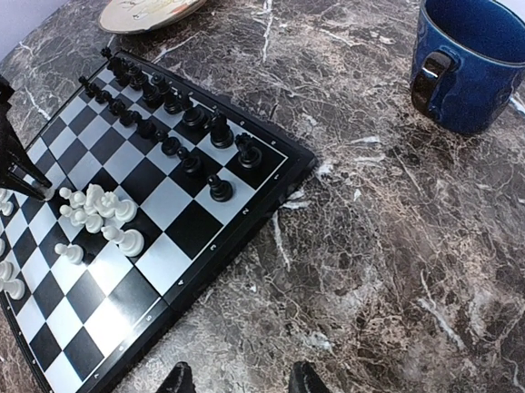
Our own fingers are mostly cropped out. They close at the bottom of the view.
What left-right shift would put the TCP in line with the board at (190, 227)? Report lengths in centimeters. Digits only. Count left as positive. 3.5
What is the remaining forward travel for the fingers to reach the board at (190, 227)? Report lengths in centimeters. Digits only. 12.6
